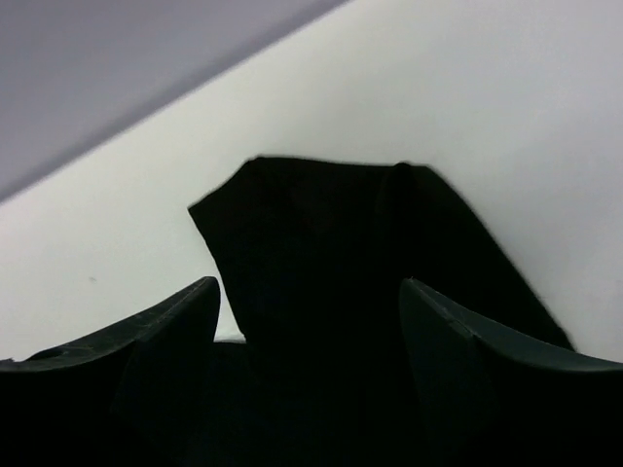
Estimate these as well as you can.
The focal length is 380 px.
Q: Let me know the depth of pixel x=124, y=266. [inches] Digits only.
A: 10.5
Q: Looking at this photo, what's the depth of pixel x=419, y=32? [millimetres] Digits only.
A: 265
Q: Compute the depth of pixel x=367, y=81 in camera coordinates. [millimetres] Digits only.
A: 264
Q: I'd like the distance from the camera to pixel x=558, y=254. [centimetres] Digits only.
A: 22.9
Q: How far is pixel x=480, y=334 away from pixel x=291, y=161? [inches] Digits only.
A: 7.7
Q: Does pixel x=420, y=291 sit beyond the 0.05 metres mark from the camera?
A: Yep
